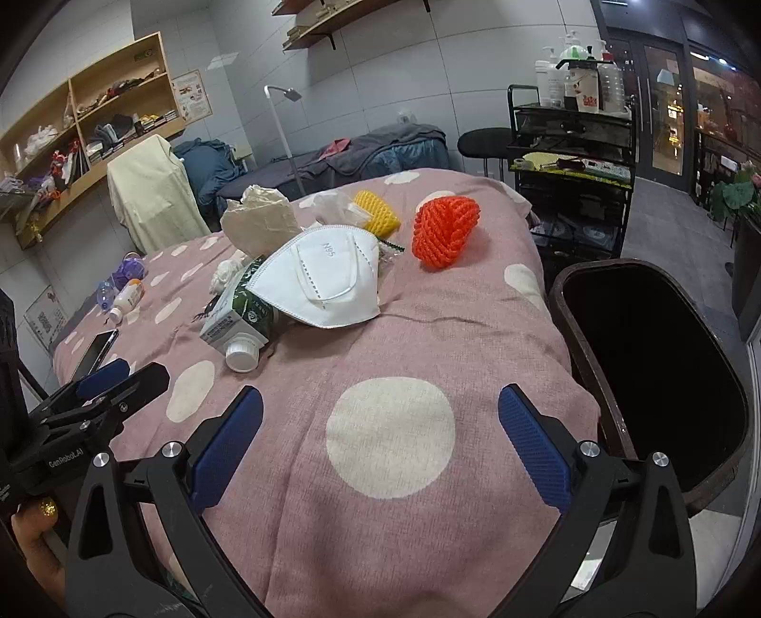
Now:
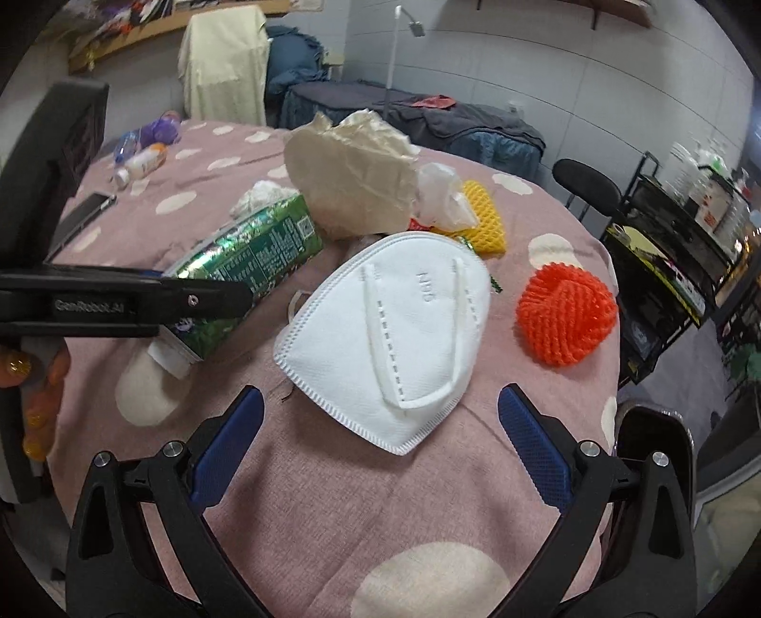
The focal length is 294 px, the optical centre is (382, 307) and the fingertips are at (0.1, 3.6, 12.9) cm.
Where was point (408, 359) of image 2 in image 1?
[323, 283]
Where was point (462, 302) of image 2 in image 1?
[354, 251]
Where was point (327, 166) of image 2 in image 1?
[246, 229]
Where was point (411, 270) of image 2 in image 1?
[319, 244]
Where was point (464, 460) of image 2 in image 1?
[386, 336]
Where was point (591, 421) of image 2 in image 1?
[495, 283]
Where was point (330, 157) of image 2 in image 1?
[243, 223]
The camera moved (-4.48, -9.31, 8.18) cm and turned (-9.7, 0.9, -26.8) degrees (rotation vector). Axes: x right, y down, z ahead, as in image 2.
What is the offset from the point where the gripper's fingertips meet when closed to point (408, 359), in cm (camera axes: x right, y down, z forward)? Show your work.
Match in image 1: (323, 283)
Lens distortion: small
Without the rotation = (323, 283) rotated by (9.7, -0.9, 26.8) degrees = (346, 207)
Parallax in y = 207 - 359 = -152 px
Pixels from centre = 207 - 307 = -100 px
Depth = (focal length · move down - pixels from centre · move ahead) / parallax = (294 · (-9.31) - (-100) · 8.18) / (-152) = (-2737.14 - (-818)) / (-152) = -1919.14 / (-152) = 12.6 cm
Right of the camera = (x - centre x) · depth / focal length = (408 - 382) · 12.6 / 294 = 1.1 cm
Down from the camera = (y - centre y) · depth / focal length = (359 - 307) · 12.6 / 294 = 2.2 cm
Offset = (right, down, depth) - fingertips = (1.1, 2.2, 12.6) - (0.1, 3.6, 12.9) = (1.0, -1.4, -0.3) cm
Between the fingers? maybe
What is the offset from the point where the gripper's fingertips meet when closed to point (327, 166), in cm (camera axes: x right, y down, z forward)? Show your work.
Match in image 1: (246, 229)
Lens distortion: too large to triangulate
Depth by eye ≈ 17.8 cm
Right of the camera ≈ -3.6 cm
Down from the camera ≈ -9.4 cm
Offset = (right, down, depth) - fingertips = (-3.6, -9.4, 17.8) - (0.1, 3.6, 12.9) = (-3.7, -13.0, 4.9) cm
Between the fingers? no
